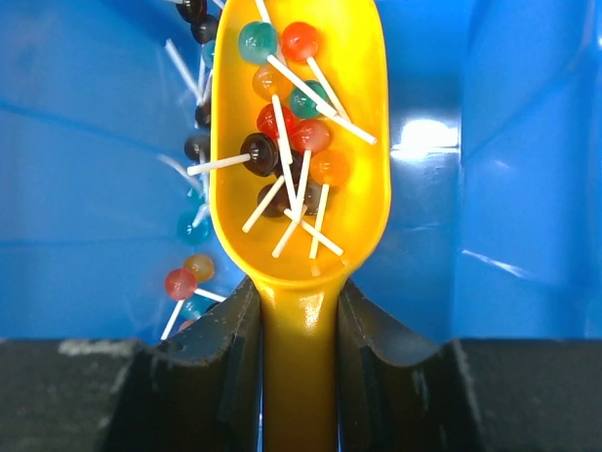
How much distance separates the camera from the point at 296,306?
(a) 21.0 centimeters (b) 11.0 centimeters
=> b
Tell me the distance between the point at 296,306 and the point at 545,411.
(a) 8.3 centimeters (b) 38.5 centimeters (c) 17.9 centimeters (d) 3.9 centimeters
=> a
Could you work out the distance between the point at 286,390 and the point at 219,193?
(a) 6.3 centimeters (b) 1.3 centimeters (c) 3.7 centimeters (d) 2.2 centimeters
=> a
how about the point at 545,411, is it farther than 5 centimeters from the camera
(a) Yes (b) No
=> b
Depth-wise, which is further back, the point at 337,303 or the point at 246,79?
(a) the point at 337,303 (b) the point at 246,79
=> b
